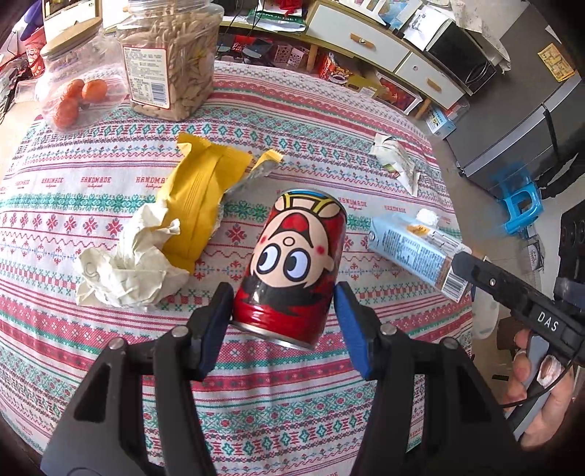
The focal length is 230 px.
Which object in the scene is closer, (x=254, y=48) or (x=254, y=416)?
(x=254, y=416)

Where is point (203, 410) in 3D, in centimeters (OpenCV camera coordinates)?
(-6.2, 14.0, 12.6)

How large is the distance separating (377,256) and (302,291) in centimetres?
16.4

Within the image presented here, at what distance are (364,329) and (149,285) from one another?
117mm

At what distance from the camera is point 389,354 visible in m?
0.063

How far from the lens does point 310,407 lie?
0.505 feet

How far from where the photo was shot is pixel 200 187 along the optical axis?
0.168 metres

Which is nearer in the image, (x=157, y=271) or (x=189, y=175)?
(x=157, y=271)

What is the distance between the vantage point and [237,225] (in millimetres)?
192

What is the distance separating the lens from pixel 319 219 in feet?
0.388

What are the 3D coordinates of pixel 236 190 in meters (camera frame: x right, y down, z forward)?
(-0.040, -0.035, 0.191)

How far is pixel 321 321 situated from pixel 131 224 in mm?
141

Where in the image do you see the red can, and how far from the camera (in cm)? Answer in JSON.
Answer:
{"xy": [294, 267], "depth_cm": 10.3}

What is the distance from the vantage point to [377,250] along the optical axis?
216 millimetres

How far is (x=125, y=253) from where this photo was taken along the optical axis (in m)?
0.117

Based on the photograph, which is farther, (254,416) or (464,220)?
(464,220)

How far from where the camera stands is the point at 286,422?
143mm

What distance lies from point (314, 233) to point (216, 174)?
0.107 metres
